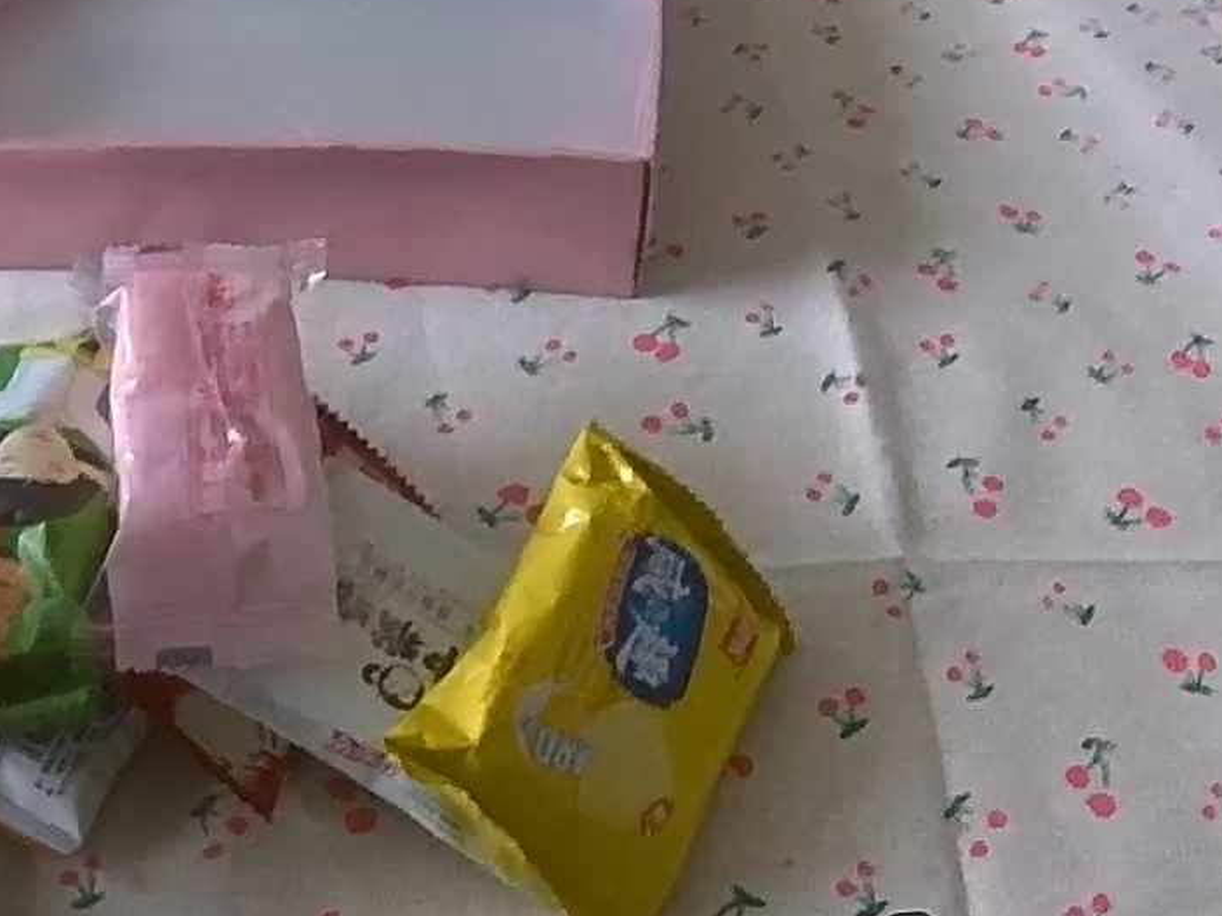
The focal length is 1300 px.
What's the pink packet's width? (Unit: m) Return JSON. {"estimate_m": 0.037}
